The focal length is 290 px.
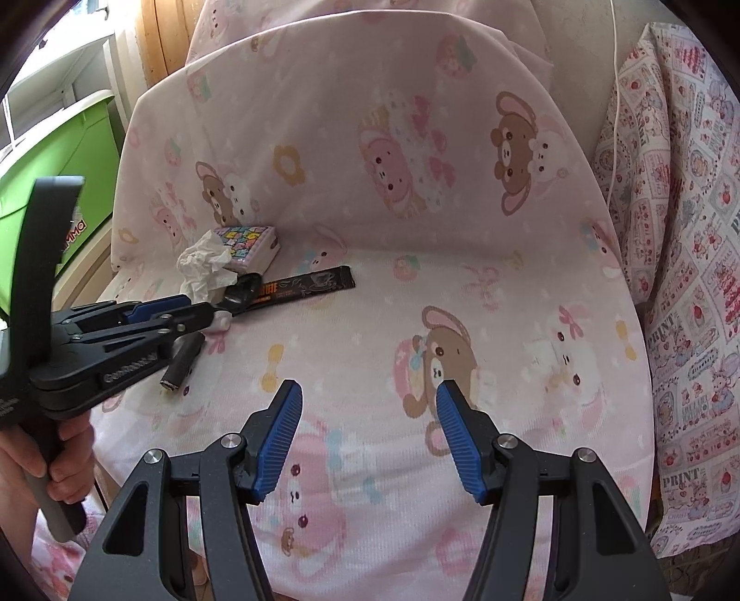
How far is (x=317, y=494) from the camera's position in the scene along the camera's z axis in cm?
12.4

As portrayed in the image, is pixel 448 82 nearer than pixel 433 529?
No

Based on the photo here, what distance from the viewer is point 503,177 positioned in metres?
0.181

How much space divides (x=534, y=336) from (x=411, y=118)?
0.547 ft

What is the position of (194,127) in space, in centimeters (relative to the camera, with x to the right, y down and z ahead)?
(-15.4, -16.3, 17.6)

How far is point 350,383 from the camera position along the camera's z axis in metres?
0.165

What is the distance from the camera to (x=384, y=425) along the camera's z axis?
14.7 cm

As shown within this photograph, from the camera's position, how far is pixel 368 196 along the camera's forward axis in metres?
0.200

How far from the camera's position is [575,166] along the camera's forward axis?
15.4 centimetres

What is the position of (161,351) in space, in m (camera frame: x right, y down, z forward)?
(-0.102, 0.019, 0.111)

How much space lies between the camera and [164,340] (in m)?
0.113

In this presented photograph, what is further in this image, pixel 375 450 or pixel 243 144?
pixel 243 144

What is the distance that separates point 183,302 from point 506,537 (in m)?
0.234

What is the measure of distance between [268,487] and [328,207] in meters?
0.200

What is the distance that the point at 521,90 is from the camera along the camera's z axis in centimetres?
12.5

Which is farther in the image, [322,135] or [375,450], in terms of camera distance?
[322,135]

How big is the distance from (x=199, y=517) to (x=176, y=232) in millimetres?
300

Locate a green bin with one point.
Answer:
(79,153)

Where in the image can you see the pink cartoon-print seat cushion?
(416, 287)
